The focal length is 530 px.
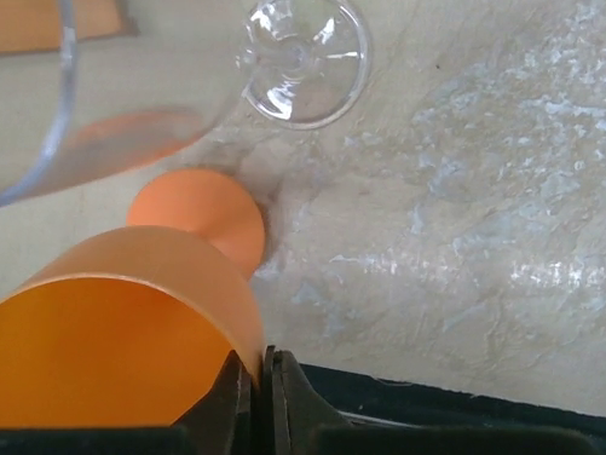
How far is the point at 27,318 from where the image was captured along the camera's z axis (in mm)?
134

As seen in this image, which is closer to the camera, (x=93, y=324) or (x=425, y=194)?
(x=93, y=324)

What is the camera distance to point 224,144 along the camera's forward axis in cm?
29.1

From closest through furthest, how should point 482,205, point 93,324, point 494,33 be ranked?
1. point 93,324
2. point 494,33
3. point 482,205

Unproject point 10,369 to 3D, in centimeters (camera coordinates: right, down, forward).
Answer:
(-7.7, 3.7, 13.1)

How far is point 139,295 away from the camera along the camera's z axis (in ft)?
0.564

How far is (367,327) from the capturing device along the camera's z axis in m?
0.297

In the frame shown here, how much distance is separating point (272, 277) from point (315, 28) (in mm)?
136

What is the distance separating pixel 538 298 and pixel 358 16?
6.48 inches

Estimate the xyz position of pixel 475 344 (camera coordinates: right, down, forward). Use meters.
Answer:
(0.092, 0.063, 0.284)

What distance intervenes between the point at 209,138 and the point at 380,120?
0.308 feet

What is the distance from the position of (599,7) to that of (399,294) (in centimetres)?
15.8

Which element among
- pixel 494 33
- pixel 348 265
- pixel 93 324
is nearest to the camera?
pixel 93 324

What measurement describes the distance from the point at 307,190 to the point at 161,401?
14.9 centimetres

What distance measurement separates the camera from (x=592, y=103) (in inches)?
9.49

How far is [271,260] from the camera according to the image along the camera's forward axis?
30.1 centimetres

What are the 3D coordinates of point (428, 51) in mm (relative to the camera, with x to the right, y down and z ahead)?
(58, -82, 253)

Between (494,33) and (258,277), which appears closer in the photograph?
(494,33)

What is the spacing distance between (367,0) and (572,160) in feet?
0.396

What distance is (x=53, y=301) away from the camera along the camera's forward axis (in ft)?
0.469

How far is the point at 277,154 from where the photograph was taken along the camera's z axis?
11.20 inches

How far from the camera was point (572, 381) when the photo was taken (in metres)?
0.275
